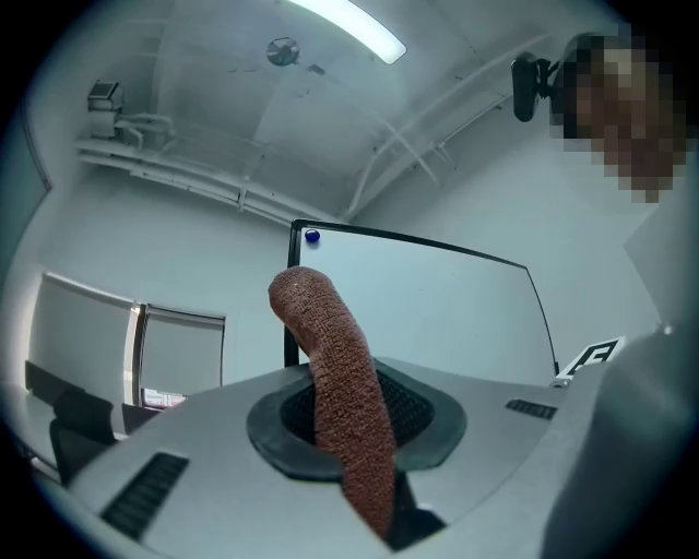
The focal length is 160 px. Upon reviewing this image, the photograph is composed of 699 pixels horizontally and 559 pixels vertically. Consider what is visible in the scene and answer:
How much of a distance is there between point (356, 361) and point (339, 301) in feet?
0.117

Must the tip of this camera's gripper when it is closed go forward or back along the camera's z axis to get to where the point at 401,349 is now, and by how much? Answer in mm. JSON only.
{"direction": "forward", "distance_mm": 161}

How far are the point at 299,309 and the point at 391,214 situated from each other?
2254 mm

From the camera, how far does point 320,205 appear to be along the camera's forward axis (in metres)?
2.172

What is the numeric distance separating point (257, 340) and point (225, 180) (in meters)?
1.457

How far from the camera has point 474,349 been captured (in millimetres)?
318

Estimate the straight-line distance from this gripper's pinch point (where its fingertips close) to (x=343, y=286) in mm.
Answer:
186

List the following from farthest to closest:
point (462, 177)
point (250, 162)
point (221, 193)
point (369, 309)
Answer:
point (250, 162) → point (462, 177) → point (221, 193) → point (369, 309)

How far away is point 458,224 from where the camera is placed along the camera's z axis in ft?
4.513

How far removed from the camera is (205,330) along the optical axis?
1083 mm

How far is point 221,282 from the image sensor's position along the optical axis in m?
1.267

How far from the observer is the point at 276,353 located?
1.384m

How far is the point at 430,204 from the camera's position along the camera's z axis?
5.378 ft

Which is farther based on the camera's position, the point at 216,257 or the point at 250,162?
the point at 250,162

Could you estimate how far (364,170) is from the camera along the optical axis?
5.824ft

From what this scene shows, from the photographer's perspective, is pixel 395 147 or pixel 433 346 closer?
pixel 433 346

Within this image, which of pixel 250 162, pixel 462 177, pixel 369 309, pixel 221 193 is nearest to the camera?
pixel 369 309

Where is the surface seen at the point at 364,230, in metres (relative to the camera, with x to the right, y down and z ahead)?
(0.032, -0.107, 0.362)

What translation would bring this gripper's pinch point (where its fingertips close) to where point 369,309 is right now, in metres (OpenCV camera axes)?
(0.027, 0.003, 0.177)

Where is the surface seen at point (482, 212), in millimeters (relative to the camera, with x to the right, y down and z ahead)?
(1185, -591, 1189)

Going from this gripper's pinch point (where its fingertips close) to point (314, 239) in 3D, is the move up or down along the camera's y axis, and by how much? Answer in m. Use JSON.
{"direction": "up", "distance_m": 0.128}

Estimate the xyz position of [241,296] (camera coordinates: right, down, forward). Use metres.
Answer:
(-0.999, 0.171, 1.355)

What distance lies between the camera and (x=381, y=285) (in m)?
0.316

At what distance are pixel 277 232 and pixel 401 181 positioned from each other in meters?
1.762

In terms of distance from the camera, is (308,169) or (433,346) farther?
(308,169)

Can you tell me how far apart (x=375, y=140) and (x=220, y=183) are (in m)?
1.741

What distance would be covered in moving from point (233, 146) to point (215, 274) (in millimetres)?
1466
